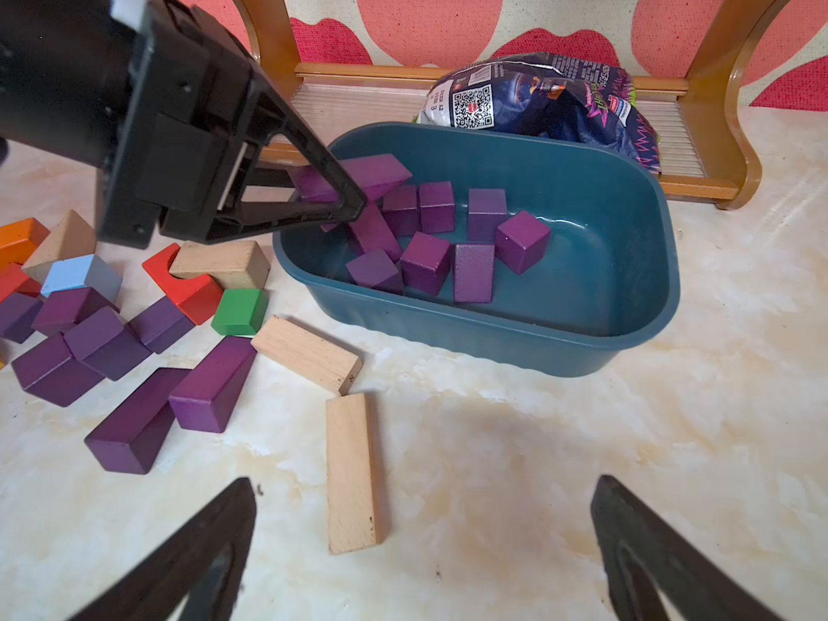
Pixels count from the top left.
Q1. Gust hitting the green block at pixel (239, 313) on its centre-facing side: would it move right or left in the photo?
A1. left

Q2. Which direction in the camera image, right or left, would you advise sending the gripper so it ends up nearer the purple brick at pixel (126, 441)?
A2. left

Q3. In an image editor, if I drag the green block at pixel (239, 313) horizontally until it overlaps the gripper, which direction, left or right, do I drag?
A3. right

